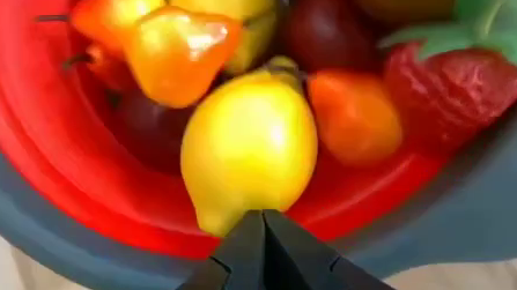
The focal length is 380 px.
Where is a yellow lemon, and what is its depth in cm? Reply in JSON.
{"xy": [248, 153], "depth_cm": 11.2}
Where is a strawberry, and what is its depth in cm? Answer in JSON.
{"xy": [456, 77], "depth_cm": 9.6}
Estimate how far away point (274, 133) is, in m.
0.11
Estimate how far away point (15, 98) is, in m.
0.14
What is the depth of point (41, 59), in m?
0.15
